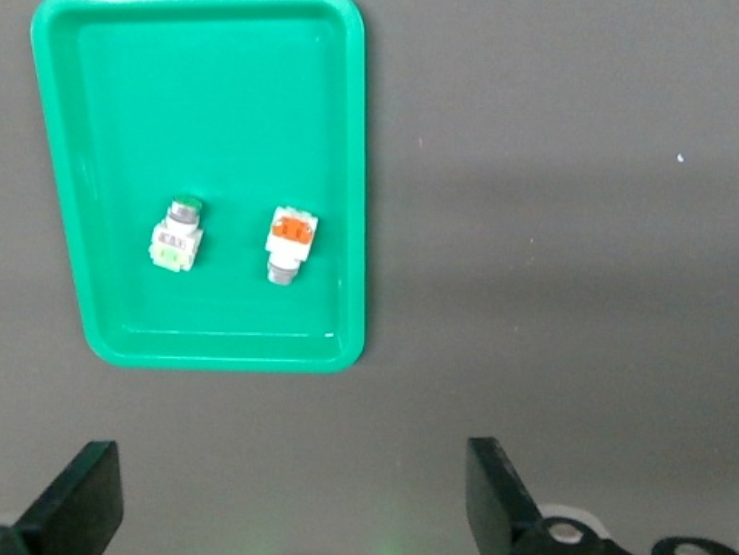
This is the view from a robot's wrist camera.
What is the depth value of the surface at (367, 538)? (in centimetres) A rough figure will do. 67 cm
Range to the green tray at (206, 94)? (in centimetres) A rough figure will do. 49 cm
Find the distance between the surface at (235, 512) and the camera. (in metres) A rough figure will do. 0.66 m
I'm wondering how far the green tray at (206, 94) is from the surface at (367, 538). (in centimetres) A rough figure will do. 50 cm
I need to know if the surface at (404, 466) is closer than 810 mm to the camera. Yes
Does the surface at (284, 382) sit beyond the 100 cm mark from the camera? No
